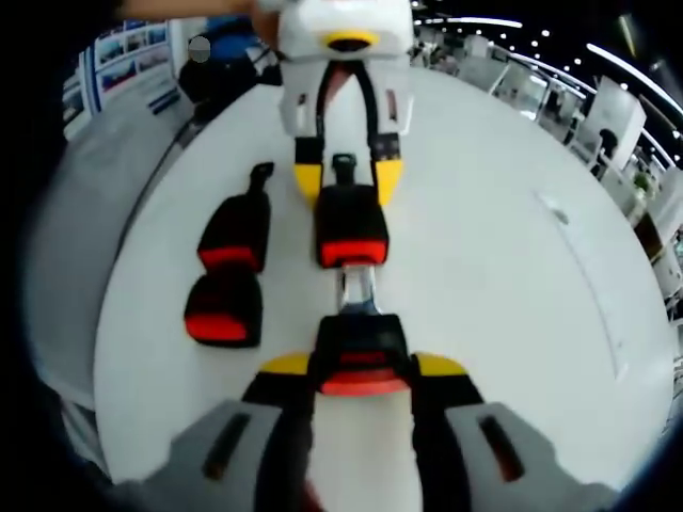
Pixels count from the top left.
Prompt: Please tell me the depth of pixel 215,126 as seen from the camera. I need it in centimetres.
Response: 36.5 centimetres

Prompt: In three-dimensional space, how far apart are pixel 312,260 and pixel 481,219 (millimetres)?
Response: 181 millimetres

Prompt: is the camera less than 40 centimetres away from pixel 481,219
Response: yes

